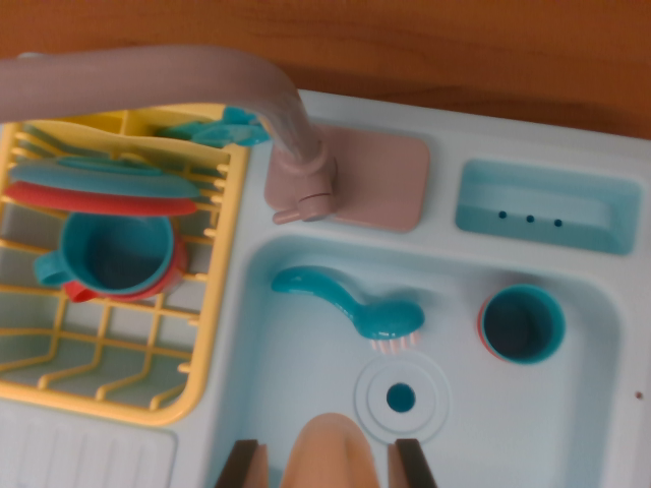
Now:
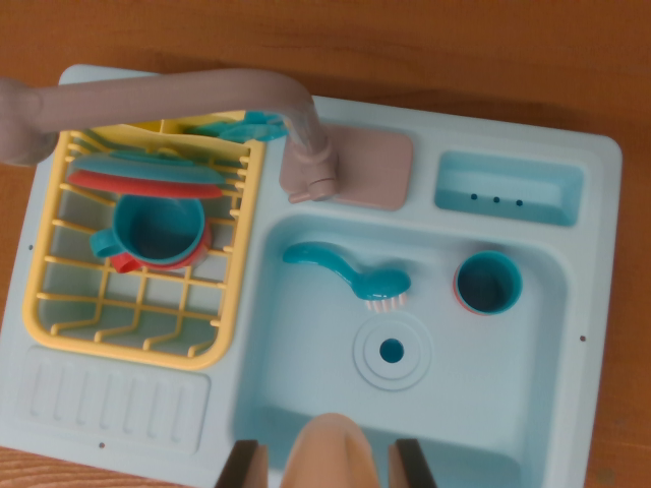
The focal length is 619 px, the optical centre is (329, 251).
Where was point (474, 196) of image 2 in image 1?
[503, 214]
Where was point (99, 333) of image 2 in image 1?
[44, 378]
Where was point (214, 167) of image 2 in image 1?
[188, 176]
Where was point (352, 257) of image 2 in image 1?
[354, 285]
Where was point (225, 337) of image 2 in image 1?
[196, 385]
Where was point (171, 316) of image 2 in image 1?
[138, 353]
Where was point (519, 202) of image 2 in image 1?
[558, 222]
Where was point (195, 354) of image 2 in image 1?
[159, 406]
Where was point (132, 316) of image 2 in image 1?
[93, 352]
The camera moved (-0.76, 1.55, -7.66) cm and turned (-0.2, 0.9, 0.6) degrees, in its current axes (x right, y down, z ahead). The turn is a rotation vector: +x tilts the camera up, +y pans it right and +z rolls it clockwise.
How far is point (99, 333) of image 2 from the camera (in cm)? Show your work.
Same point in image 1: (44, 378)
Lens distortion: small
With the camera's turn undone = (44, 378) rotated by (0.2, -0.9, -0.6) degrees = (34, 380)
Shift in x = 34 − 99 = -65 px
Pixels from centre = 34 − 329 = -295 px
Depth = (focal length × move right − pixels from centre × move ahead) ÷ shift = (619 × (-0.76) − (-295) × (-7.66)) ÷ (-65) = (-470.44 − 2259.7) ÷ (-65) = -2730.14 ÷ (-65) = 42.0 cm
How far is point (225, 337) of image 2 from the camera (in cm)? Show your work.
Same point in image 1: (196, 385)
Lens distortion: small
With the camera's turn undone = (196, 385) rotated by (0.2, -0.9, -0.6) degrees = (187, 385)
Shift in y = 385 − 337 = 48 px
Pixels from centre = 385 − 251 = 134 px
Depth = (focal length × move down − pixels from centre × move ahead) ÷ shift = (619 × 1.55 − 134 × (-7.66)) ÷ 48 = (959.45 − (-1026.44)) ÷ 48 = 1985.89 ÷ 48 = 41.4 cm
